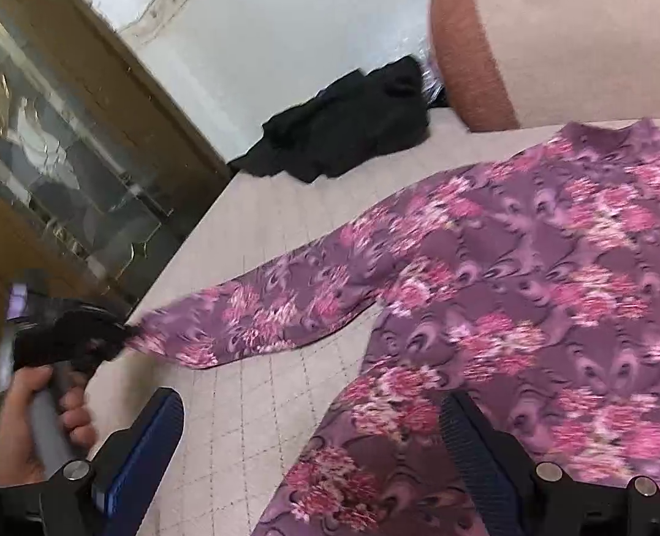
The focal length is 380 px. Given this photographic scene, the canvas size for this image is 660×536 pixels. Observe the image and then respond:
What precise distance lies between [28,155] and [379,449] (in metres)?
1.018

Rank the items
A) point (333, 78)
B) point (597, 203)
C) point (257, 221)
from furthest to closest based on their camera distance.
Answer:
point (333, 78) → point (257, 221) → point (597, 203)

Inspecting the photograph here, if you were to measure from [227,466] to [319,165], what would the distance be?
42.9 centimetres

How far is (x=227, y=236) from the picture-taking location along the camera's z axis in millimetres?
624

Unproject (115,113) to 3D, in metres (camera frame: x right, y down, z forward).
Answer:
(-0.605, -0.451, 0.876)

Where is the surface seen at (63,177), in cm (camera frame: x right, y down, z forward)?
(-69.7, -24.9, 78.1)

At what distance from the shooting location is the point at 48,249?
75.7 centimetres

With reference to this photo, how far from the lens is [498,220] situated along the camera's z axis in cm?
30.5

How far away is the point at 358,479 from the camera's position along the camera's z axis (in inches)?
8.29

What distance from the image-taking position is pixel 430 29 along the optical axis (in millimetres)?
482

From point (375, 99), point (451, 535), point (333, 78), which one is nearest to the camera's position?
point (451, 535)

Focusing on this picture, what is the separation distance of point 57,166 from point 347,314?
898 millimetres

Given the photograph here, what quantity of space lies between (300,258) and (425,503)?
0.976 feet

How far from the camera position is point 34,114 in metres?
0.690

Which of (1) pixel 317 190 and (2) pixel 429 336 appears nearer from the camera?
(2) pixel 429 336

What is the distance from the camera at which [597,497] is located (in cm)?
5.4

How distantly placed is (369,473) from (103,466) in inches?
7.28

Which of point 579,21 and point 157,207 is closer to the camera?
point 579,21

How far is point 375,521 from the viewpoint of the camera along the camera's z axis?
187 millimetres

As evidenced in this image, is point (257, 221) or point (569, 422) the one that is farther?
point (257, 221)

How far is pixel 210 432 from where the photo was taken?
0.328 metres

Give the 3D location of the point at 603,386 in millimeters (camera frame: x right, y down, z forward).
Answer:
(164, 67, 169)

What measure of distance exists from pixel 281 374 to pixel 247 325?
0.083m
